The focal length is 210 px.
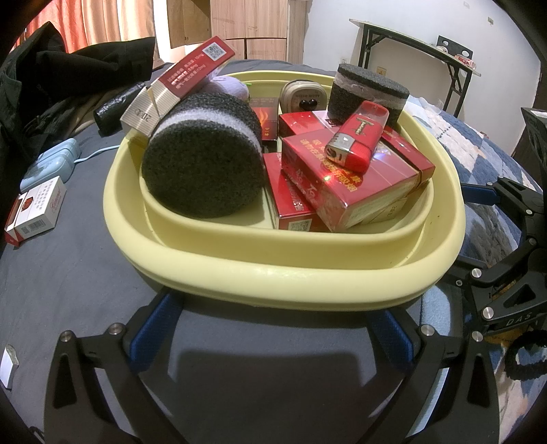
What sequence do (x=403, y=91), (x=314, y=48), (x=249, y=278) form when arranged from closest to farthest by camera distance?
(x=249, y=278)
(x=403, y=91)
(x=314, y=48)

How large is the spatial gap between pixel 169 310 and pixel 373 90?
0.568 feet

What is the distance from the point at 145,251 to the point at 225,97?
0.275 ft

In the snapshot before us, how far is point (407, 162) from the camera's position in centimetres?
9.8

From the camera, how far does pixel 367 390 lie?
7.2 cm

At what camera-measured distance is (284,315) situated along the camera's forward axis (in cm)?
9.7

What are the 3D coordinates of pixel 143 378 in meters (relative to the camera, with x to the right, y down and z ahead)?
(-0.066, 0.080, 0.072)

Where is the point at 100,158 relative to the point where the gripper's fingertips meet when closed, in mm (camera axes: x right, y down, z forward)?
(-182, -104, 31)

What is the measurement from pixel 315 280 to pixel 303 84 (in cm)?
14.5

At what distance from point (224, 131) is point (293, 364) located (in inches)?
4.34

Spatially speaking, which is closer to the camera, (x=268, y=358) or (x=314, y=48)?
(x=268, y=358)

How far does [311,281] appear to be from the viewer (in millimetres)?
61

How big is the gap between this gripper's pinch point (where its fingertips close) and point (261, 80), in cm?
20.8

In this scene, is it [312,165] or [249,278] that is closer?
[249,278]

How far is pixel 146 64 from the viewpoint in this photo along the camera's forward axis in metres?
0.206

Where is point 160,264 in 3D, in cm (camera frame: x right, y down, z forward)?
(-3.9, 1.4, 6.6)

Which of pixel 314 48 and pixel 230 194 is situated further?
pixel 314 48

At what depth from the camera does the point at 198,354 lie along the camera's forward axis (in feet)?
0.274

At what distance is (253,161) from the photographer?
9.7 centimetres

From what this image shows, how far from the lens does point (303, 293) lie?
60 millimetres

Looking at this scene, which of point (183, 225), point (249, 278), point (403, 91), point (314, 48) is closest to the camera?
point (249, 278)

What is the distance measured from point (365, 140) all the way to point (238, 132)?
2.33 inches

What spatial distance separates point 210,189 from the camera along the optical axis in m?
0.103

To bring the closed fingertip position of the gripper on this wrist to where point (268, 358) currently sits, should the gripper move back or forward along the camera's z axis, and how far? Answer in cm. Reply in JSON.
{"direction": "back", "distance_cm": 4.6}

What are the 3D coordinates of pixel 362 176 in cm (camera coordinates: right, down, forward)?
(4.0, -2.1, 8.7)

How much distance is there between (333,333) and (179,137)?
117 millimetres

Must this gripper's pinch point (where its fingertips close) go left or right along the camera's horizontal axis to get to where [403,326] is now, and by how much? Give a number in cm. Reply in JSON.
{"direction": "right", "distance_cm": 5.4}
